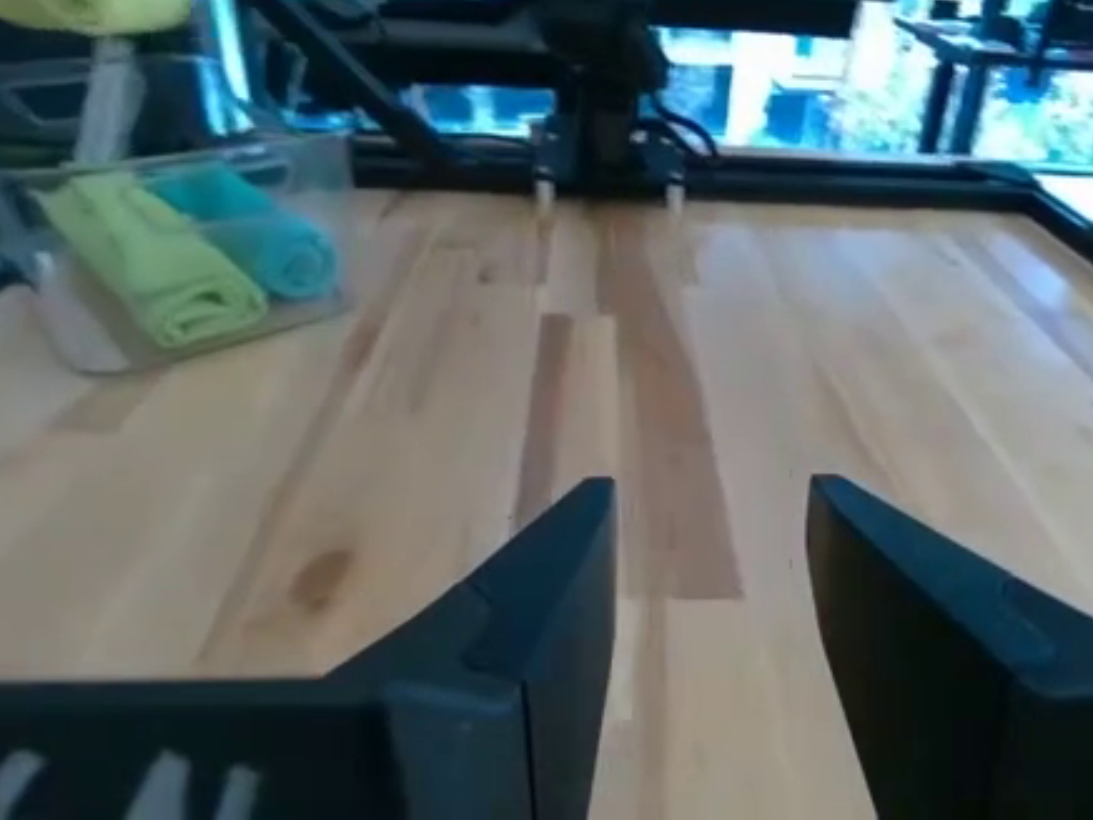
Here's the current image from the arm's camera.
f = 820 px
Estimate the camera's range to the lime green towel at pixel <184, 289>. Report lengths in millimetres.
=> Approx. 414 mm
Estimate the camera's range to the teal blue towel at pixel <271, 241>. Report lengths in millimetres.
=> Approx. 453 mm
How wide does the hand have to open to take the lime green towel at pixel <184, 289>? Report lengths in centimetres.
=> Approx. 5 cm
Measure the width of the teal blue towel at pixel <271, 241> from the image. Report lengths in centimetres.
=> Approx. 4 cm
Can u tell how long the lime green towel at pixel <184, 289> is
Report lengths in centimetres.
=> Approx. 11 cm
